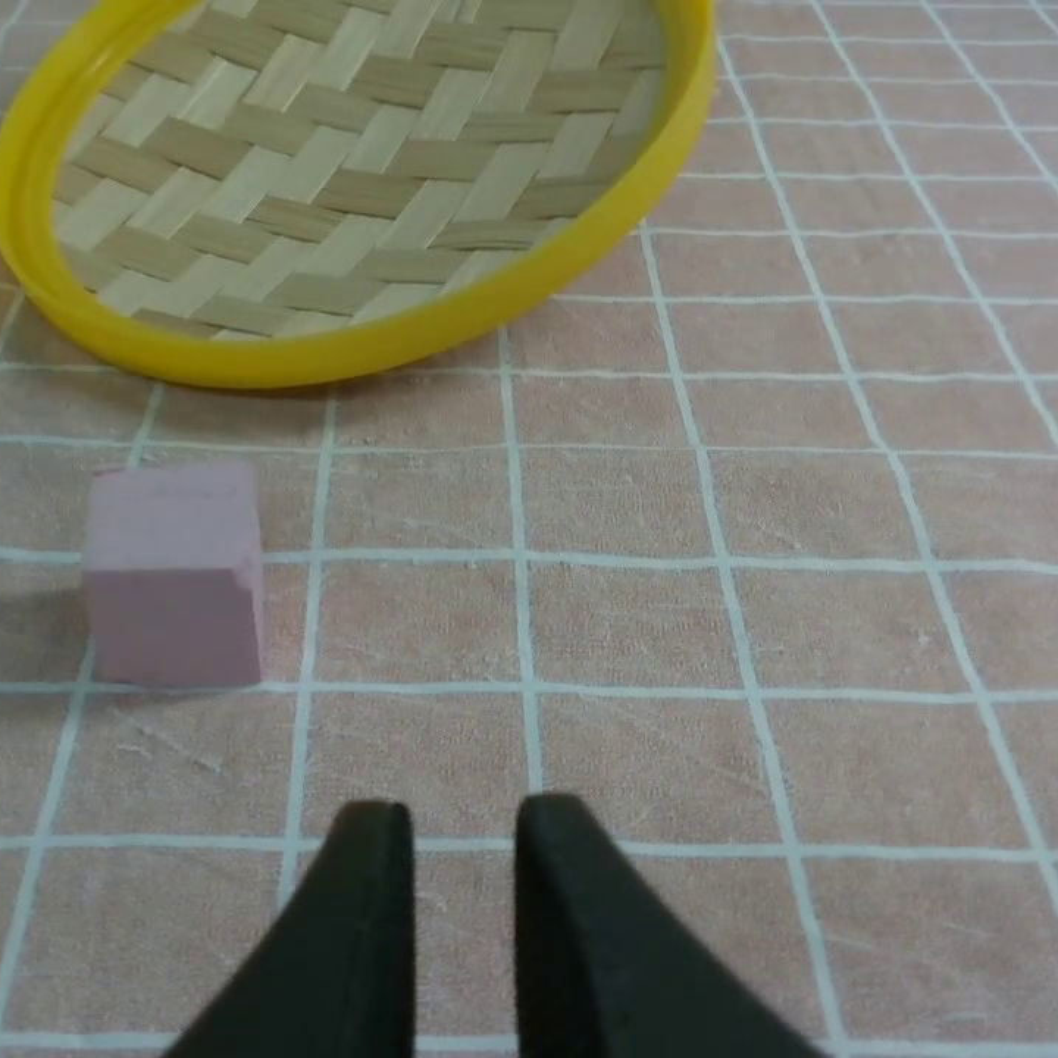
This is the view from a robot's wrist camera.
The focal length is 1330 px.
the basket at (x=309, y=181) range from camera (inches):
16.8
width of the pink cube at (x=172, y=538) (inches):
1.4
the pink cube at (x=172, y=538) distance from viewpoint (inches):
10.8
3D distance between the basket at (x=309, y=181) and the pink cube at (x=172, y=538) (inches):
7.6
